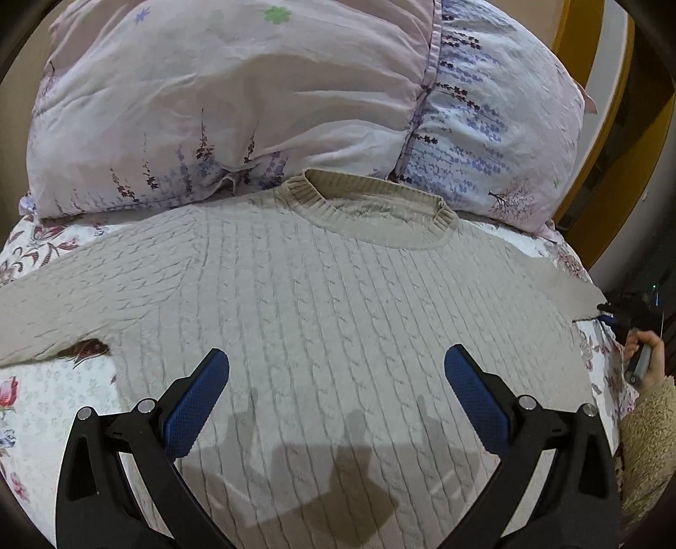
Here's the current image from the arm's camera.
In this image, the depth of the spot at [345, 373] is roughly 6.7 in.
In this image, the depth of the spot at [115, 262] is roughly 7.2 in.
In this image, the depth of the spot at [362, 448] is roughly 5.3 in.
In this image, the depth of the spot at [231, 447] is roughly 4.6 in.
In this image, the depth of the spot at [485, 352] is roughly 8.1 in.
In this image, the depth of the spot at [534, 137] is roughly 11.3 in.
